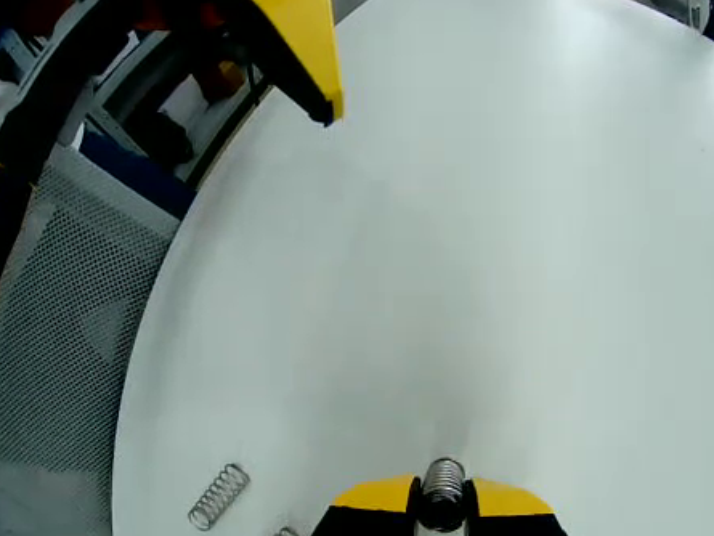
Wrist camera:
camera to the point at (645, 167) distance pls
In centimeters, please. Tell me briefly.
The estimated depth of the point at (645, 167) from the camera is 16.0 centimeters.
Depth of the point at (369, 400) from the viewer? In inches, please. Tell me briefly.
Seen from the camera, the point at (369, 400) lies at a depth of 6.0 inches.
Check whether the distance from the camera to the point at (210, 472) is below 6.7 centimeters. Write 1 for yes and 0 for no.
0
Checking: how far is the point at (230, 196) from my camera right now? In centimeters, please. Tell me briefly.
The distance from the camera to the point at (230, 196) is 23.0 centimeters.
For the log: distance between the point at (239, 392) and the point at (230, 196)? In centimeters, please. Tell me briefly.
distance from the point at (239, 392) to the point at (230, 196) is roughly 13.3 centimeters
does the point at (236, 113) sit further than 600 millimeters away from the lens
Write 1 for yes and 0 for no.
1
